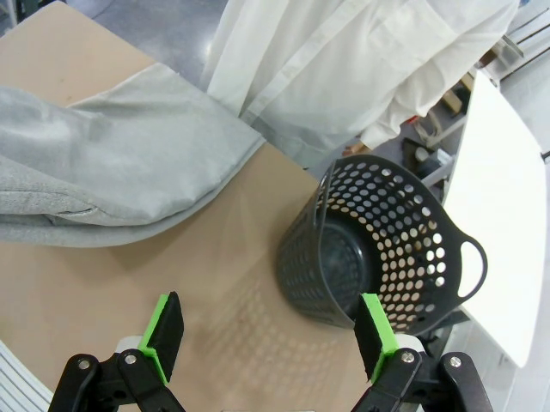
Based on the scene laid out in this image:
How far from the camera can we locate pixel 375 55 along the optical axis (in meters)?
0.439

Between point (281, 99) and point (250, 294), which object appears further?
point (281, 99)

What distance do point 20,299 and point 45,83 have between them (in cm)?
42.9

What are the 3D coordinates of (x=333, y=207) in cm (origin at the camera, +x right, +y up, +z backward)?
(10.2, 1.5, -54.3)

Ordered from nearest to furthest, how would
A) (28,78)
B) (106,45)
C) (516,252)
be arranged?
(28,78)
(106,45)
(516,252)

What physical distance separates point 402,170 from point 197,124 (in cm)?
37.1

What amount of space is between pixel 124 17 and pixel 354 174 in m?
2.049

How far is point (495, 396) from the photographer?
1.023 metres

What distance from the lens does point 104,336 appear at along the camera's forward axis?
1.302ft

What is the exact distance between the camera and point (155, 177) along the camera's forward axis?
1.488ft

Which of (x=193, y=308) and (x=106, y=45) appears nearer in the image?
(x=193, y=308)

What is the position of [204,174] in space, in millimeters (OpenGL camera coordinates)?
(-118, 68, -506)

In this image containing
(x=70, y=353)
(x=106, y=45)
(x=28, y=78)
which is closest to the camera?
(x=70, y=353)

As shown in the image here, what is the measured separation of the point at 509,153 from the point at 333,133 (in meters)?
0.904

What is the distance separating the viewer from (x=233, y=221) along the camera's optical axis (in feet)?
1.717

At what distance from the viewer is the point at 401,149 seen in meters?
2.038

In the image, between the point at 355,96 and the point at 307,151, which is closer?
the point at 355,96

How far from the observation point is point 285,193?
1.878 ft

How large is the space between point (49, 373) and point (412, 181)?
634 millimetres

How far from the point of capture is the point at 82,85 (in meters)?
0.504

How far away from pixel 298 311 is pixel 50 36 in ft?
2.697

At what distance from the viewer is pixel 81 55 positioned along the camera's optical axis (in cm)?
52.2

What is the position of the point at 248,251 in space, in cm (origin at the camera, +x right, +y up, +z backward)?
(-4.4, -5.9, -51.6)
